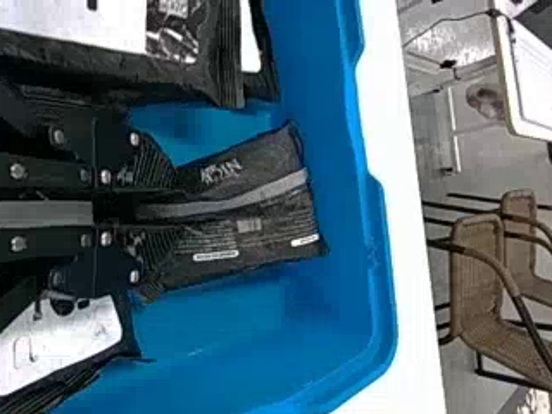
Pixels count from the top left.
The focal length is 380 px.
- What distance separates the white label at pixel (56, 344) from the camera? [cm]
- 15.0 centimeters.
- What distance separates pixel (478, 368) from the camera? [cm]
- 214.5 centimeters.
- What distance separates pixel (447, 99) from the camera? [cm]
- 204.3 centimeters.
- What distance separates pixel (432, 168) from the camera? [cm]
- 196.3 centimeters.
- What distance separates pixel (250, 73) from the camera? [cm]
- 23.4 centimeters.
